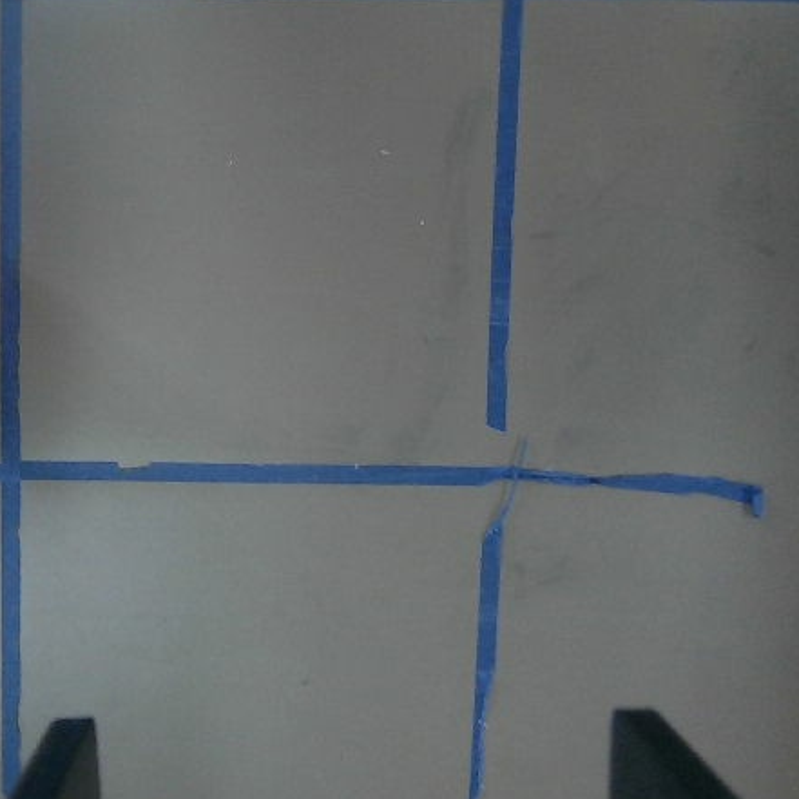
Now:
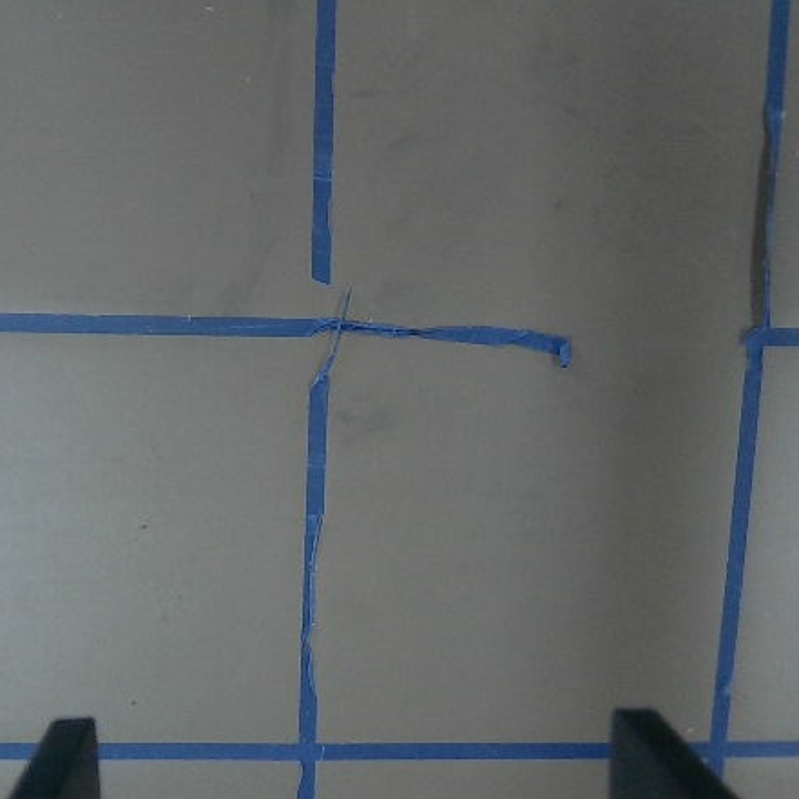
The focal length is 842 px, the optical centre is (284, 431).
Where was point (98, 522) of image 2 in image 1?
[258, 677]
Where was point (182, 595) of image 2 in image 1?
[343, 754]
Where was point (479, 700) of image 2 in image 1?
out of view
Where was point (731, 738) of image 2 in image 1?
out of view
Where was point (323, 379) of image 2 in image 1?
[497, 529]
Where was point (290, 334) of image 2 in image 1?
[463, 483]
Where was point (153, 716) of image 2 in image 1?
out of view
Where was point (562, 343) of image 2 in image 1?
[754, 491]
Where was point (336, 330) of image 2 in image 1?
[511, 479]
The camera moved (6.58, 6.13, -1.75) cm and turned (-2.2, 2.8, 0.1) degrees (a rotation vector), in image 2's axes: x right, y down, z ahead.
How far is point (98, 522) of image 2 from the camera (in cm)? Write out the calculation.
In image 1: (258, 677)
Lens distortion: small
Without the rotation = (258, 677) rotated by (2.2, -2.8, -0.1) degrees = (218, 643)
Parallax in y = 643 − 522 = 121 px
Pixels from centre = 643 − 431 = 212 px
Depth = (focal length × move down − pixels from centre × move ahead) / parallax = (842 × 6.13 − 212 × (-1.75)) / 121 = (5161.46 − (-371)) / 121 = 5532.46 / 121 = 45.7 cm
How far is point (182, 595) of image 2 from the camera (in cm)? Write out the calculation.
In image 1: (343, 754)
Lens distortion: small
Without the rotation = (343, 754) rotated by (2.2, -2.8, -0.1) degrees = (302, 717)
Parallax in y = 717 − 595 = 122 px
Pixels from centre = 717 − 431 = 286 px
Depth = (focal length × move down − pixels from centre × move ahead) / parallax = (842 × 6.13 − 286 × (-1.75)) / 122 = (5161.46 − (-500.5)) / 122 = 5661.96 / 122 = 46.4 cm
